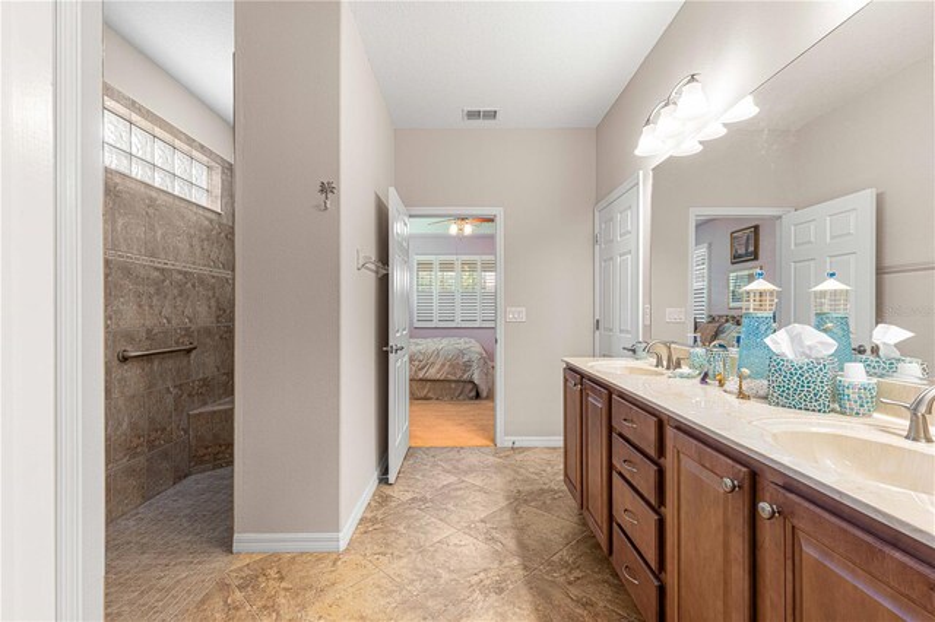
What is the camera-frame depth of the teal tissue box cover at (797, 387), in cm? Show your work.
Opposite edges: (767, 384), (834, 384)
Actual size across the line of sight ≈ 19.9 cm
Apparent size = 834 - 767 = 67 px
Focal length ≈ 410 px
Depth = focal length × actual size / apparent size = 410 × 19.9 / 67 = 121.8 cm
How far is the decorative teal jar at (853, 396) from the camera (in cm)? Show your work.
Opposite edges: (836, 396), (877, 396)
Actual size across the line of sight ≈ 11.3 cm
Apparent size = 877 - 836 = 41 px
Depth = focal length × actual size / apparent size = 410 × 11.3 / 41 = 113.0 cm
